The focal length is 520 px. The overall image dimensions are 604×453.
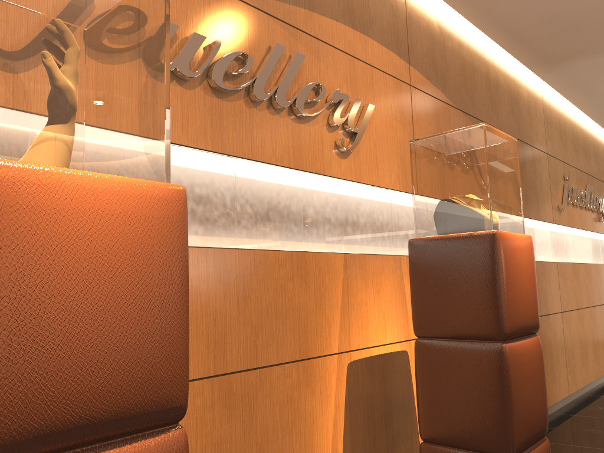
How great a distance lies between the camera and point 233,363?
216 cm

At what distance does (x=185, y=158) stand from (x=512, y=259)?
150cm

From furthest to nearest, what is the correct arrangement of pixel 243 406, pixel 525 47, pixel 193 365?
pixel 525 47
pixel 243 406
pixel 193 365

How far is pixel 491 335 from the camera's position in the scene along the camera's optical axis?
2298 millimetres

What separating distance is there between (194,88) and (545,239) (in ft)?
14.1

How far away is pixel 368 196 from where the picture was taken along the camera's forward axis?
3023mm

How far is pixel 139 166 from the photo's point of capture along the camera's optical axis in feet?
3.48

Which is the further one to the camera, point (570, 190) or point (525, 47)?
point (570, 190)

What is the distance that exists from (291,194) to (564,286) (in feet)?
13.7

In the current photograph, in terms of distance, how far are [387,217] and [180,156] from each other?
1474 mm

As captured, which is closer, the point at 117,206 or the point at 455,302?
the point at 117,206

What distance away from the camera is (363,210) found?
2.97m

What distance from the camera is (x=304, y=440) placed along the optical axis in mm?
2418

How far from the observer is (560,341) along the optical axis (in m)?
5.25

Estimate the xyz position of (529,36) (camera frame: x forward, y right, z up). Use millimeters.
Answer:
(4404, 1914, 1602)

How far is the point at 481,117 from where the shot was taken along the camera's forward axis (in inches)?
171

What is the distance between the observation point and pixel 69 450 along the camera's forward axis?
0.89 metres

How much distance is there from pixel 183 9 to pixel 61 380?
1.74 metres

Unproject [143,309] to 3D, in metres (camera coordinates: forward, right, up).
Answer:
(0.98, -0.30, -0.16)

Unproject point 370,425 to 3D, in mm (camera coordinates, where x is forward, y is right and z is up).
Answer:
(2800, 365, -1066)

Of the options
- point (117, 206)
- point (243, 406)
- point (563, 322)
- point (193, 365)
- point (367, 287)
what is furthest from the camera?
point (563, 322)

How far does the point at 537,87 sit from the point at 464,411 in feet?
14.1

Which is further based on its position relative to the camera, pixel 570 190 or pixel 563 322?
pixel 570 190
